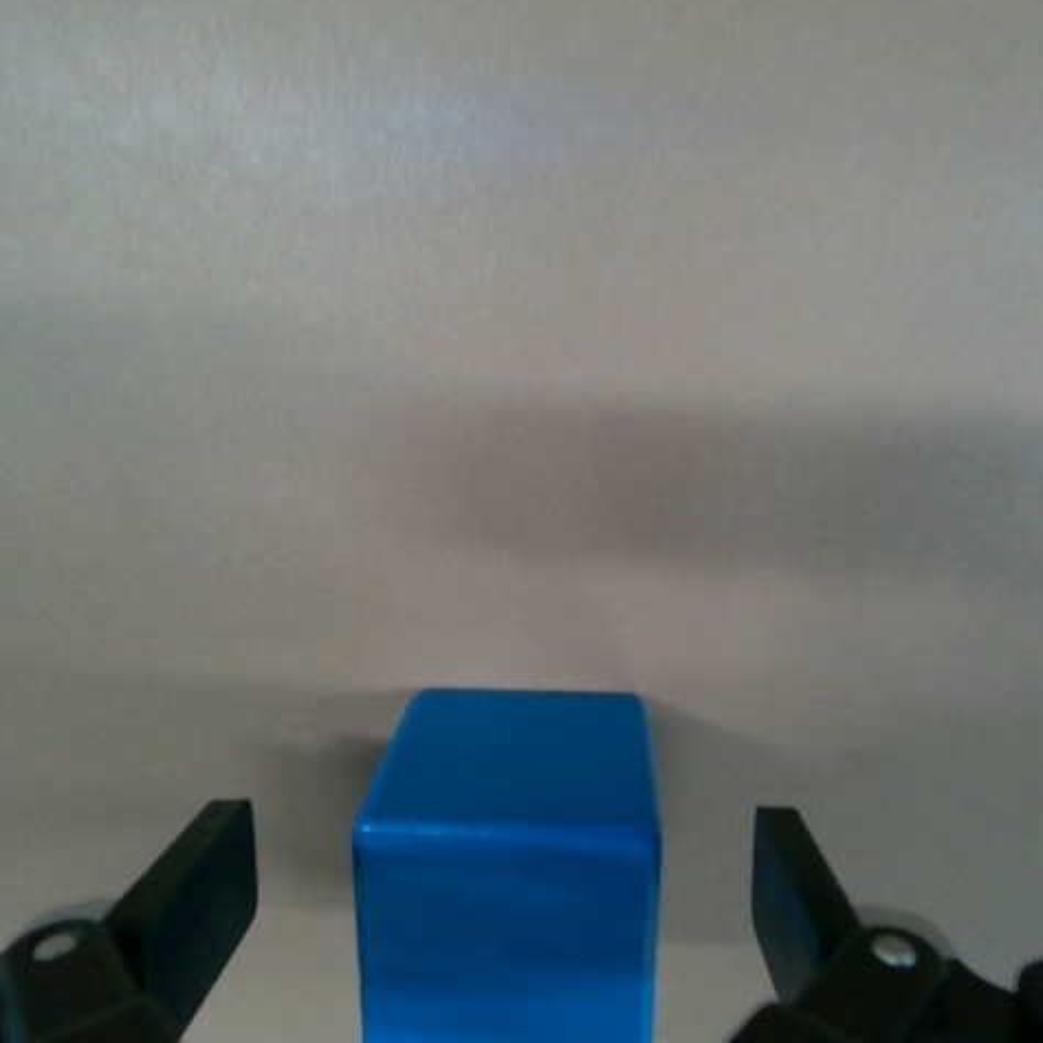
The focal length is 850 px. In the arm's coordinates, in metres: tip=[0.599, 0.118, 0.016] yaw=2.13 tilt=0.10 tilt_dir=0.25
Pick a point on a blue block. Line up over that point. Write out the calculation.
Blue block: pixel (507, 832)
Where the gripper would land: (512, 828)
Offset right in the image ≈ 0.002 m
Offset up in the image ≈ 0.019 m
Image right, in the arm's axes = (cos(yaw), sin(yaw)) = (cos(2.13), sin(2.13)) = (-0.531, 0.848)
Image up, in the arm's axes = (-sin(yaw), cos(yaw)) = (-0.848, -0.531)
Move = offset right × image right + offset up × image up = 0.002 × (-0.531, 0.848) + 0.019 × (-0.848, -0.531) = (-0.017, -0.008) m
Target = tip + move = (0.599, 0.118) + (-0.017, -0.008) = (0.582, 0.110) m
Length of the move = √((-0.017)² + (-0.008)²) = 0.019 m
Lined up to begin with (within 0.02 m)? 0.019 < 0.02, so yes
